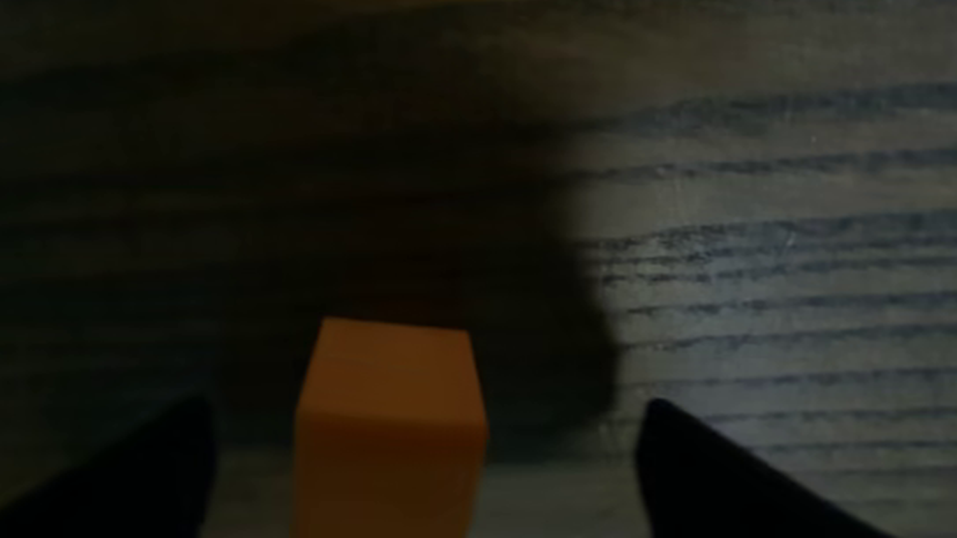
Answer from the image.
the orange cube at [392, 431] z distance from camera	2.9 inches
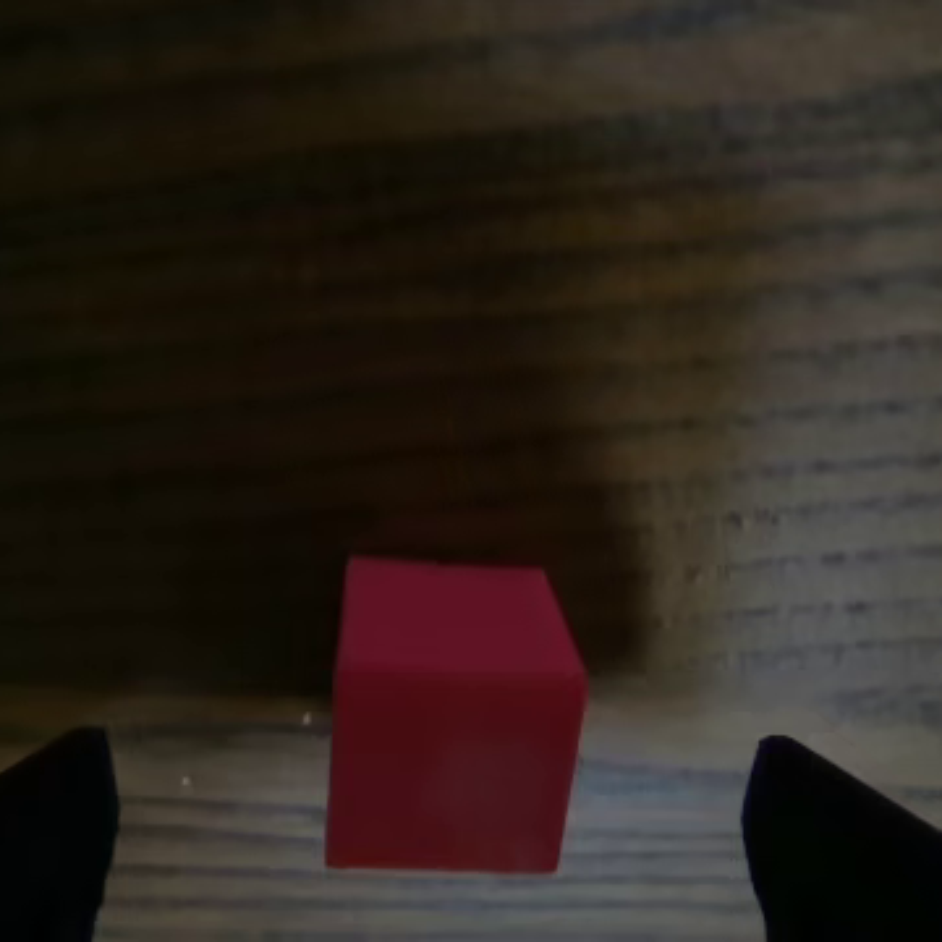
the red cube at [456, 713] z distance from camera	3.3 inches
